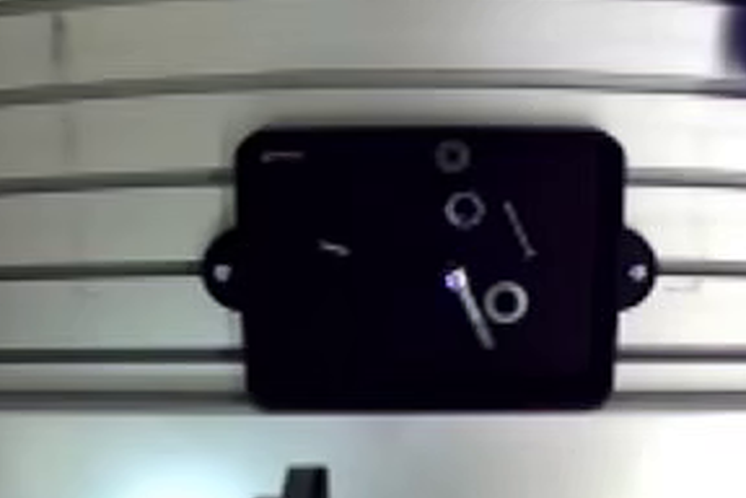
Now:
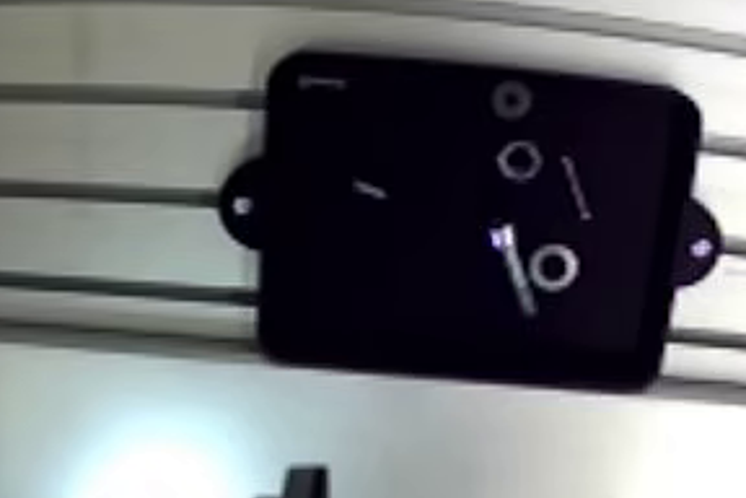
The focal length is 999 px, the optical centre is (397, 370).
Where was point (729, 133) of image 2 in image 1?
[654, 164]
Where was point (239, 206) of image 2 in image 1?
[220, 273]
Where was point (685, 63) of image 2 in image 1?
[606, 105]
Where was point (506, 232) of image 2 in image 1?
[459, 274]
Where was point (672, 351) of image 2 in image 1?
[622, 368]
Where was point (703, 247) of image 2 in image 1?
[639, 271]
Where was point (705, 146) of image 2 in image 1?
[632, 179]
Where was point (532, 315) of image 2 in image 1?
[491, 347]
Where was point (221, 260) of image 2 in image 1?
[208, 322]
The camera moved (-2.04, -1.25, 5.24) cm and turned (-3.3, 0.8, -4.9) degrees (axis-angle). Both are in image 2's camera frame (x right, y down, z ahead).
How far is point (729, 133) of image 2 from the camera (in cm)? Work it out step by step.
Match in image 1: (654, 164)
Lens distortion: too large to triangulate
Estimated depth ≈ 45.2 cm
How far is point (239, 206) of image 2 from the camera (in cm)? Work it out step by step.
Match in image 1: (220, 273)
Lens distortion: small
Corrected for the turn = (220, 273) rotated by (3.3, -0.8, 4.9) degrees = (216, 199)
Shift in x = 216 − 239 = -23 px
Pixels from centre = 216 − 397 = -181 px
Depth = (focal length × move right − pixels from centre × move ahead) / shift = (999 × (-2.04) − (-181) × 5.24) / (-23) = (-2037.96 − (-948.44)) / (-23) = -1089.52 / (-23) = 47.4 cm
